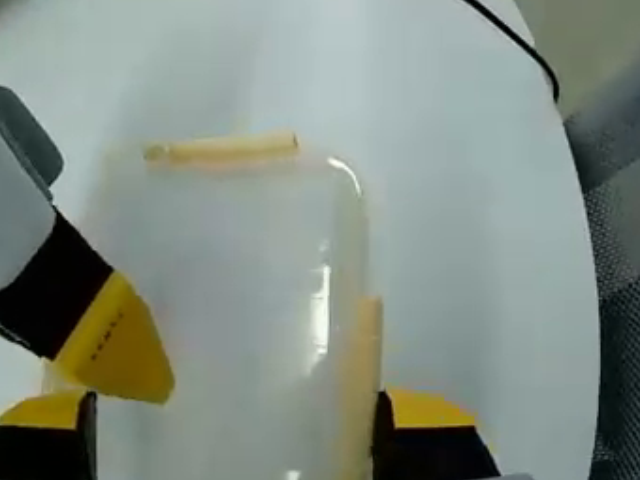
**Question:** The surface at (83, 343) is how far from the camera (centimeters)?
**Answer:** 6.7 cm

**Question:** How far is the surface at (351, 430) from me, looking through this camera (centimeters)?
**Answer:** 17.9 cm

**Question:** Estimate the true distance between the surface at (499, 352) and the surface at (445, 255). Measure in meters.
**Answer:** 0.060 m

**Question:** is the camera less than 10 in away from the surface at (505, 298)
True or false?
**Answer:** True

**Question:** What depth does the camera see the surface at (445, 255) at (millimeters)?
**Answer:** 204 mm

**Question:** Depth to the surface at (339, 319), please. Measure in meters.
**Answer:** 0.198 m

